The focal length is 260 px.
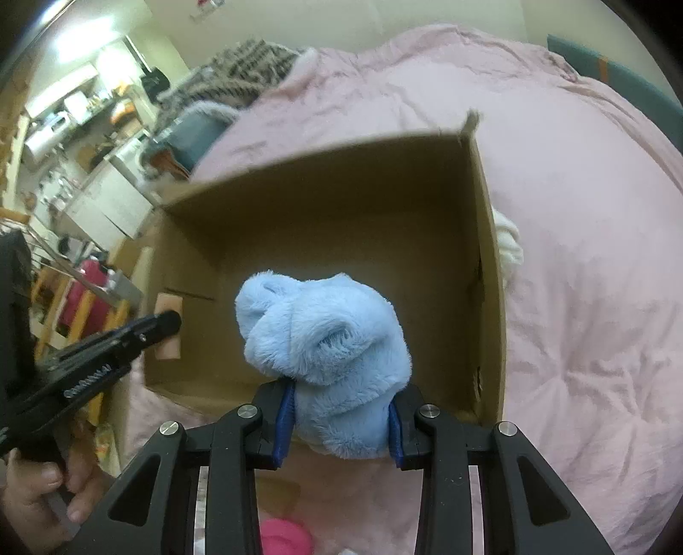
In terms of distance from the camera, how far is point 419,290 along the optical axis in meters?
0.220

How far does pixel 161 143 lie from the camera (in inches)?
15.51

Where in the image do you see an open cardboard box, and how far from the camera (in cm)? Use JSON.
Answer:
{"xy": [487, 239], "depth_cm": 12.2}

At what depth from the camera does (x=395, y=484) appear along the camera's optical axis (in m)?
0.161

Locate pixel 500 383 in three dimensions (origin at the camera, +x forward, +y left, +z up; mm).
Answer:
(104, -77, -42)

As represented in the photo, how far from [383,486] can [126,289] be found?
1.728 meters

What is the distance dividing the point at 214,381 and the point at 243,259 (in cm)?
14.3

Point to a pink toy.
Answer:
(284, 538)

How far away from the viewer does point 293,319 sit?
0.089 meters

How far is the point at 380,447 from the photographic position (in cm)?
8.5

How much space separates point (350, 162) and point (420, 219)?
9.5 centimetres

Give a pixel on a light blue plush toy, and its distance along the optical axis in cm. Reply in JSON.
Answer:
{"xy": [325, 342], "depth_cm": 8.5}

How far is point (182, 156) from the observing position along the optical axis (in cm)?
44.1

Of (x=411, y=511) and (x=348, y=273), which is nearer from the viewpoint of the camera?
(x=411, y=511)

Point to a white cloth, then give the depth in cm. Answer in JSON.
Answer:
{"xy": [508, 243], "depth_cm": 20.5}

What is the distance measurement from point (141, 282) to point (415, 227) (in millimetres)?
1943

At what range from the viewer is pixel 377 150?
0.488ft

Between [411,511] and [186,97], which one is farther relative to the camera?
[186,97]

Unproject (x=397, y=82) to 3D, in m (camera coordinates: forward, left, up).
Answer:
(0.657, -0.194, 0.721)

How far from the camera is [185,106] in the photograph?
461 mm

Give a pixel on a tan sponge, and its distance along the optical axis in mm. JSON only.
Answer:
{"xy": [278, 495], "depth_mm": 175}

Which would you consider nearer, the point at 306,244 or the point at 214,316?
the point at 306,244
